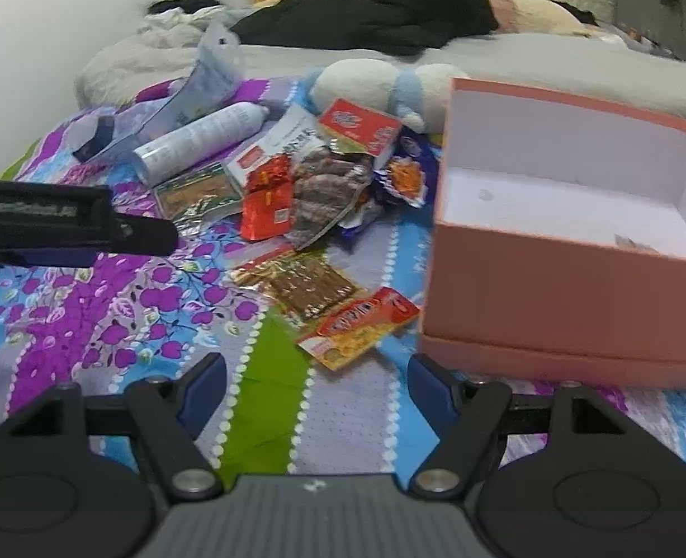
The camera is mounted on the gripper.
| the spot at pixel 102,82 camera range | 76.8 centimeters |
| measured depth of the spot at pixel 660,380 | 23.4 centimeters |
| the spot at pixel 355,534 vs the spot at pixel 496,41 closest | The spot at pixel 355,534 |
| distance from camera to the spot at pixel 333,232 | 40.3 centimeters |
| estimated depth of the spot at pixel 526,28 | 98.1 centimeters |
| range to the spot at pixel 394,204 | 42.4 centimeters |
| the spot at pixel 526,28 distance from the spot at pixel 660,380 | 114.8 centimeters |
